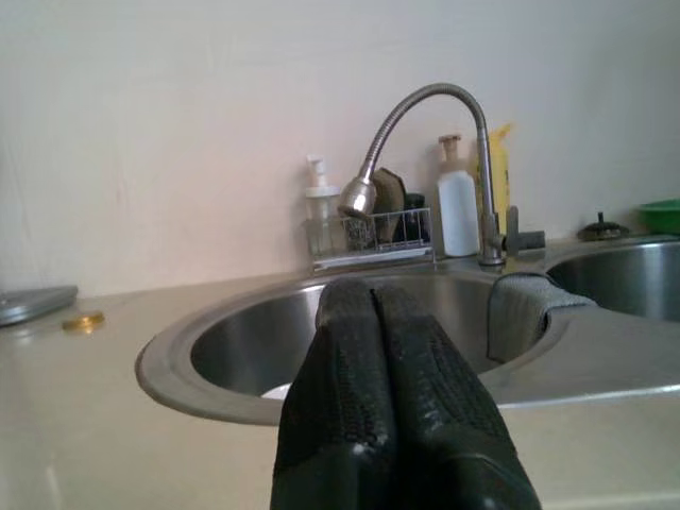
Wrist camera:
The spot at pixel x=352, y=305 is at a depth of 8 cm.
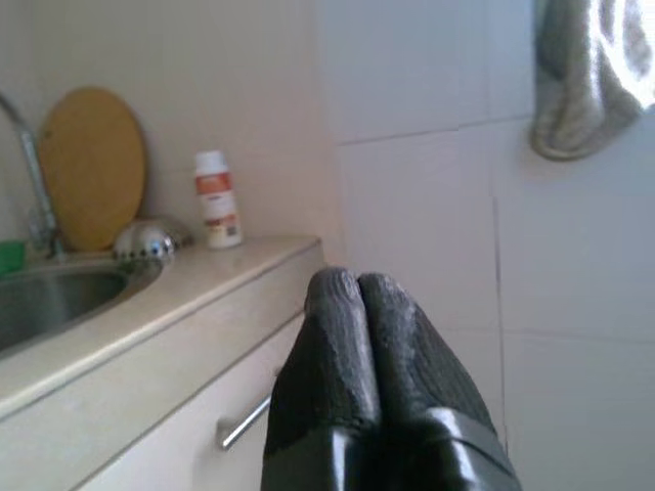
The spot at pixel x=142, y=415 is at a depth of 31 cm.
